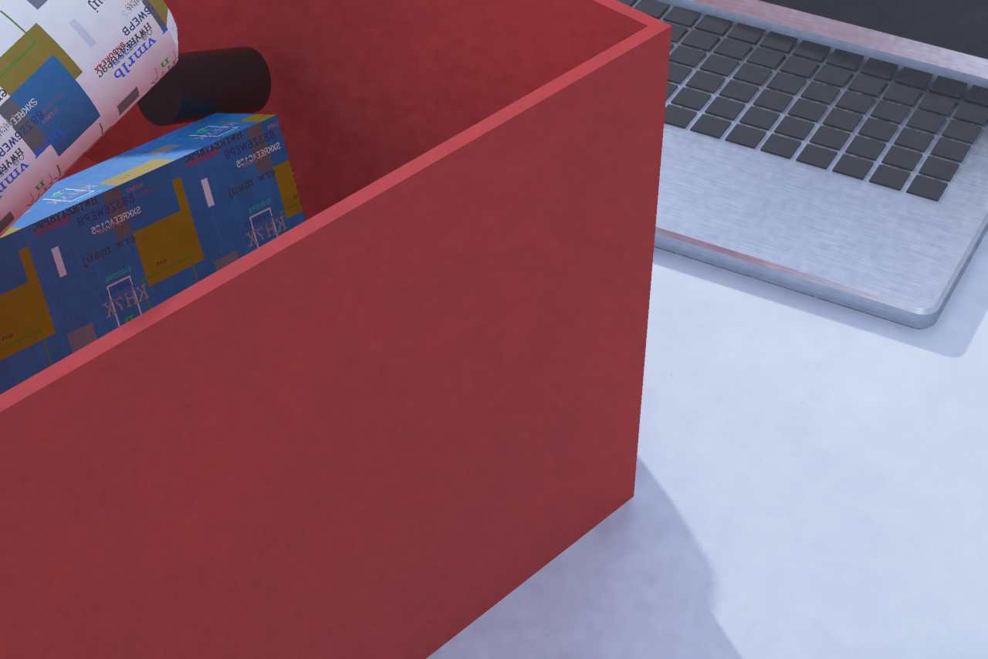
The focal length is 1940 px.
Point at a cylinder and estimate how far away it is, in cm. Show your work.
Location: (208, 86)
Opposite edges: (198, 50), (207, 115)
Size in pixels = sqrt((207 - 198)^2 + (115 - 50)^2) = 66 px
Physical size ≈ 2.6 cm
Distance = focal length * physical size / size in pixels = 1940 * 2.6 / 66 = 76.4 cm
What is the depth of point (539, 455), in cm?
71.8
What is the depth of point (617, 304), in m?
0.71
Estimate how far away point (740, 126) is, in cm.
98.4
